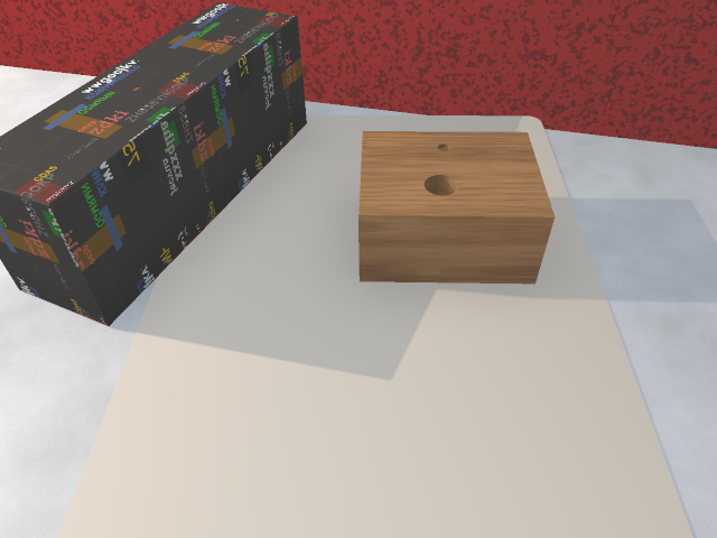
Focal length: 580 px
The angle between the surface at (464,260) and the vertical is 0 degrees.
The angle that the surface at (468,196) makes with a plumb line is 90 degrees.
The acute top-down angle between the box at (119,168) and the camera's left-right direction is 65 degrees.
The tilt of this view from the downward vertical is 45 degrees.
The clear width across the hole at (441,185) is 0.020 m.
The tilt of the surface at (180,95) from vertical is 89 degrees.
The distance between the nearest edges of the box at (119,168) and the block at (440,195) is 0.085 m.
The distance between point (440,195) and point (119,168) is 0.179 m.
